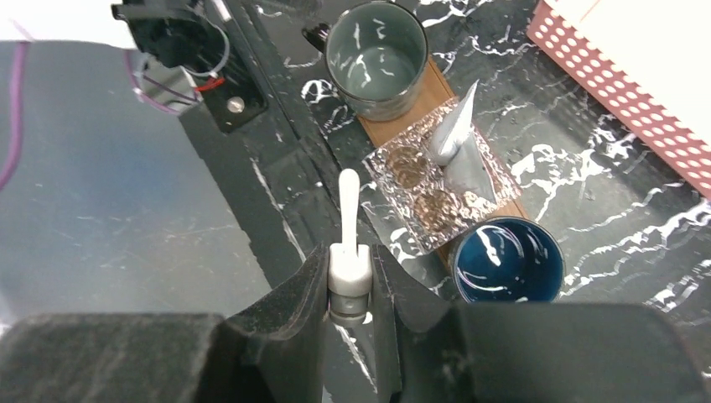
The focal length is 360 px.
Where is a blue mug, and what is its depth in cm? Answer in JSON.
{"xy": [507, 264], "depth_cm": 37.3}
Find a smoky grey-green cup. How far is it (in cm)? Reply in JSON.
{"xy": [371, 45], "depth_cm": 38.0}
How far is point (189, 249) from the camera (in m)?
0.465
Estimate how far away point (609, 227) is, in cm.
39.0
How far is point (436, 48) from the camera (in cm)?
41.7
